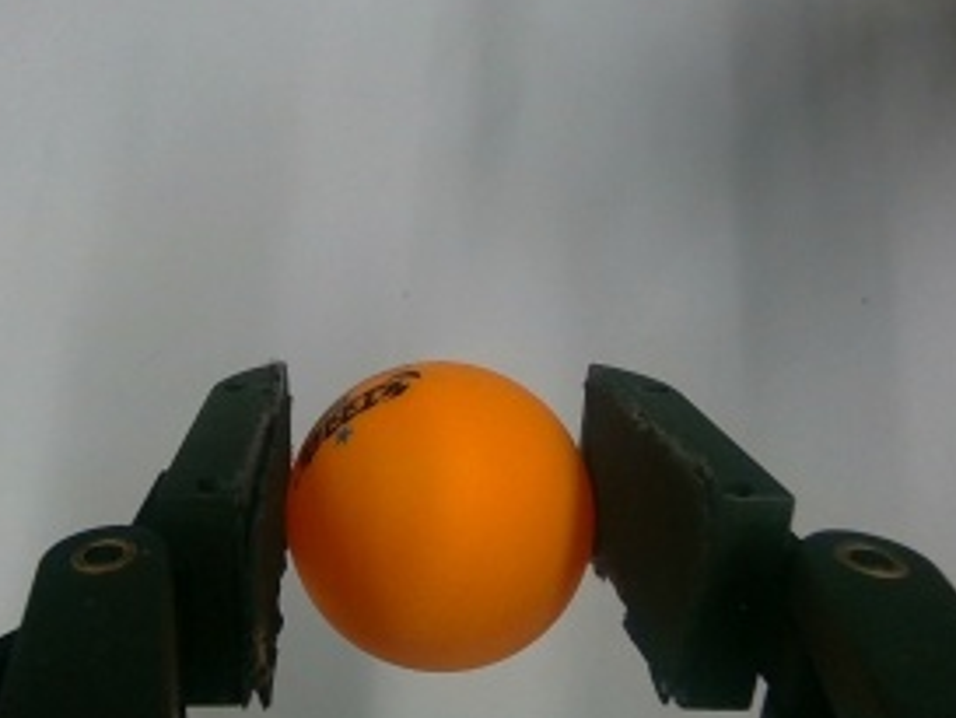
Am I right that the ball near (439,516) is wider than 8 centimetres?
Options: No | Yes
No
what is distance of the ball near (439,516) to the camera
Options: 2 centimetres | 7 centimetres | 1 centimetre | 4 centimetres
7 centimetres
